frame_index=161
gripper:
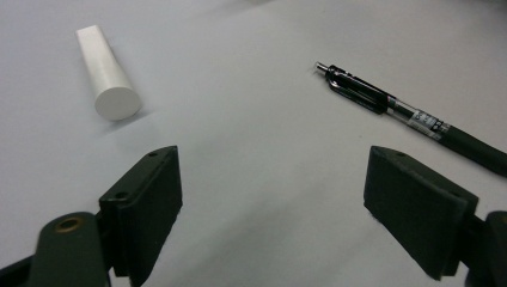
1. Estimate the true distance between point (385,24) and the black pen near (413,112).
0.12 metres.
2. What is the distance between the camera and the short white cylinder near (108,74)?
0.17 metres.
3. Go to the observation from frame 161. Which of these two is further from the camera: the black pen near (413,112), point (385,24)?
Point (385,24).
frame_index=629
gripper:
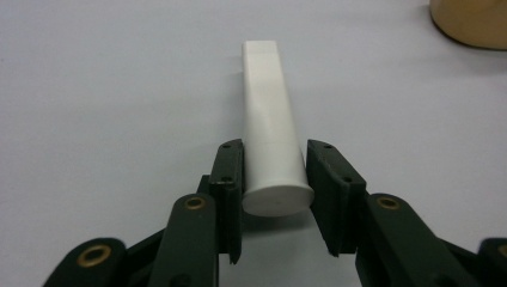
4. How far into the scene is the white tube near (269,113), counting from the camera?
0.09 metres.
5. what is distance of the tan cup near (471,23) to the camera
0.17 metres.
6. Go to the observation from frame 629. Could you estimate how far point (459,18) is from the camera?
0.17 metres.
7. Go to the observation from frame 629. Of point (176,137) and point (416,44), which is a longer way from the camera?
Point (416,44).
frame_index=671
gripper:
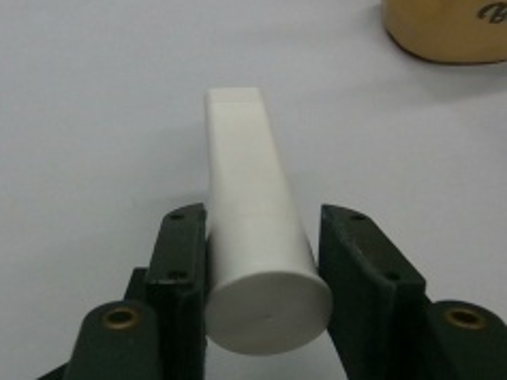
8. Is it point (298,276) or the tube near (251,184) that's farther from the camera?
The tube near (251,184).
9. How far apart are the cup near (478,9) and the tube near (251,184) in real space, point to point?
0.17 metres.
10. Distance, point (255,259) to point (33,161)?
0.14 metres.
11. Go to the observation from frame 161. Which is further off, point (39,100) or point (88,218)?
Point (39,100).
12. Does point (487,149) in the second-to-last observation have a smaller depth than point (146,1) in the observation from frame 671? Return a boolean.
True
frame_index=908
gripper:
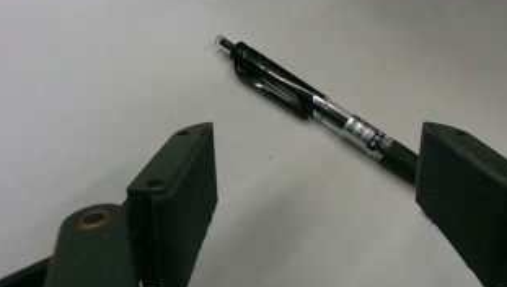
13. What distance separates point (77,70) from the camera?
0.17 metres.
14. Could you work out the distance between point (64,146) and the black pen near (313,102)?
0.11 metres.
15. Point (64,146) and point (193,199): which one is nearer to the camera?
Point (193,199).
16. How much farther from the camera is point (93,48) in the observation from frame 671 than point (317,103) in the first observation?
0.04 metres.
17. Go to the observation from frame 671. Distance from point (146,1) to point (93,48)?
0.05 metres.
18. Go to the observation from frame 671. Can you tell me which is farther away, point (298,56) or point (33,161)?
Point (298,56).
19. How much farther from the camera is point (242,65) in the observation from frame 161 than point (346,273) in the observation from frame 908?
0.08 metres.
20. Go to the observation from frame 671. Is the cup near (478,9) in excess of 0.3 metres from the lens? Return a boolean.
False
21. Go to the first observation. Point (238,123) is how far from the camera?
0.17 metres.
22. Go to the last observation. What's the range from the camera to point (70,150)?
0.15 metres.
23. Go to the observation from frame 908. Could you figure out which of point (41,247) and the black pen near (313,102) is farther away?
The black pen near (313,102).
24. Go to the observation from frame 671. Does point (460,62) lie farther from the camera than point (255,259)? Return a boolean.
True
